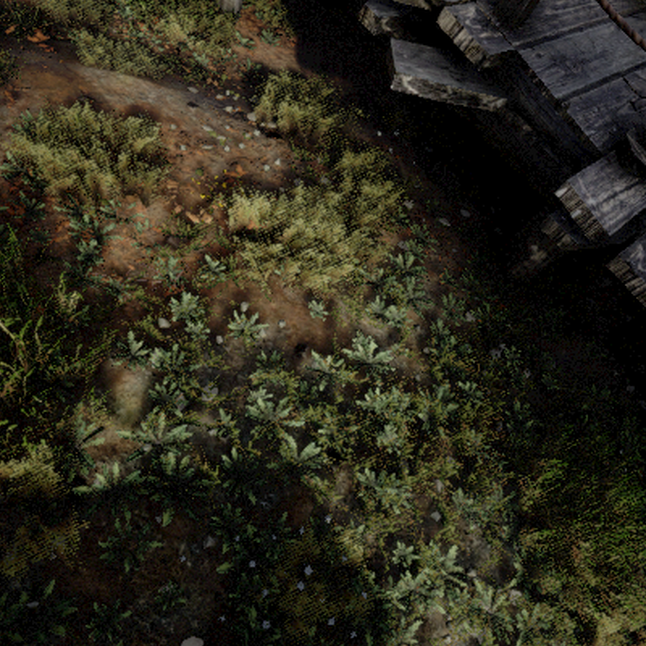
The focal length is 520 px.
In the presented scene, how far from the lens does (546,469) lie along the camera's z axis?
12.2ft

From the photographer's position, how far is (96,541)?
2704 mm

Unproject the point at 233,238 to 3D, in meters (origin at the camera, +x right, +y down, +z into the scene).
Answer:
(-0.69, -0.64, 4.11)

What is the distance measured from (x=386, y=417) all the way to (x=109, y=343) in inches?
75.4

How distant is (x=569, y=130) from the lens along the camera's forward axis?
410 cm

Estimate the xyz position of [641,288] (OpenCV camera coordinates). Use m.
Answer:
(2.29, -0.23, 3.70)

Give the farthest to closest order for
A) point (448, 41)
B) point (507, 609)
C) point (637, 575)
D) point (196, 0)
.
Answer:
point (196, 0) → point (448, 41) → point (637, 575) → point (507, 609)

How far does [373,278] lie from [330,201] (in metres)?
0.74

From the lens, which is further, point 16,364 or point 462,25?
point 462,25

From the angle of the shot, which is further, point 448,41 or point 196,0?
point 196,0

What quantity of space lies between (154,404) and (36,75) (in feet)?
10.2

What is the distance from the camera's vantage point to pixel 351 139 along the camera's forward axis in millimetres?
5485

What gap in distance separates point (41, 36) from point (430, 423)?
4816 mm

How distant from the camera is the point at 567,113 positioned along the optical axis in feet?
13.2

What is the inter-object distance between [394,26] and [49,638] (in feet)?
16.5

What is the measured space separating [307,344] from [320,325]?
216mm

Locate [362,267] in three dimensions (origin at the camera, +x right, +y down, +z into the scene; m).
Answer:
(0.34, -0.45, 4.43)

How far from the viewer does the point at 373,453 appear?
3.57 meters

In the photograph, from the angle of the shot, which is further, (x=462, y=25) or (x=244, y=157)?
(x=244, y=157)

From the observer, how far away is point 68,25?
563 cm

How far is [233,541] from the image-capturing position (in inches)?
117

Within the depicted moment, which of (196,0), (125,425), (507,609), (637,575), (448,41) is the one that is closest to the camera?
(125,425)

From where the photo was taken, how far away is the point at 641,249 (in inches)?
152
